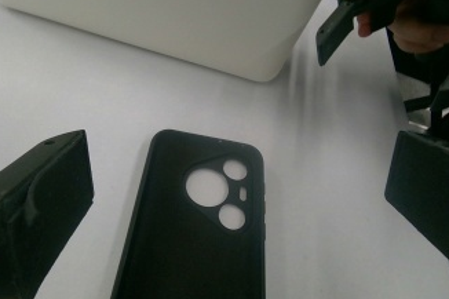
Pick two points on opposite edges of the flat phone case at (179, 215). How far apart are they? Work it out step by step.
Real size ≈ 8.2 cm
Edges: (132, 215), (263, 215)
Apparent size = 263 - 132 = 131 px
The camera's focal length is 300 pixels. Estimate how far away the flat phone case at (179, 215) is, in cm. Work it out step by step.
Depth = focal length * real size / apparent size = 300 * 8.2 / 131 = 18.8 cm
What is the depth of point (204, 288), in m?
0.161
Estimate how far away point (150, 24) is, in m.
0.244
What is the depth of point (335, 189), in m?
0.222
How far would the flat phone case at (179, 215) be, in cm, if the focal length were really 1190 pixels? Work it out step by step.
Depth = focal length * real size / apparent size = 1190 * 8.2 / 131 = 74.5 cm
